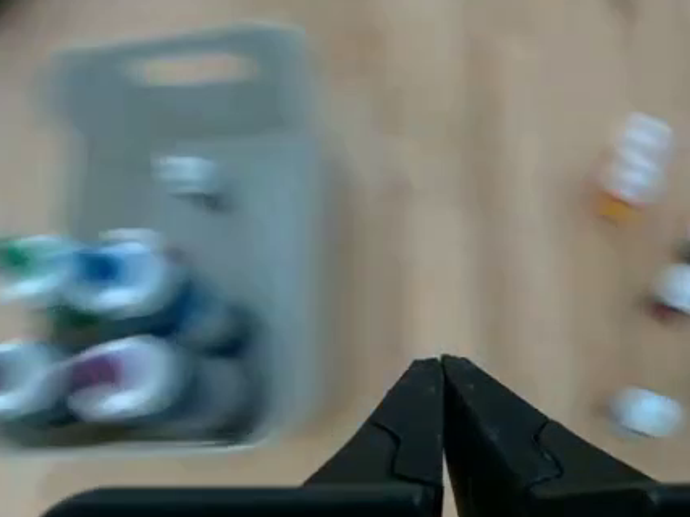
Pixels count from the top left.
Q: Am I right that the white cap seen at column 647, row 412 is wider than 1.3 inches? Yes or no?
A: no
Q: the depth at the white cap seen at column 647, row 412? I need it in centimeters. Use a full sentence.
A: From the viewpoint of this photo, the white cap seen at column 647, row 412 is 24.5 centimeters away.
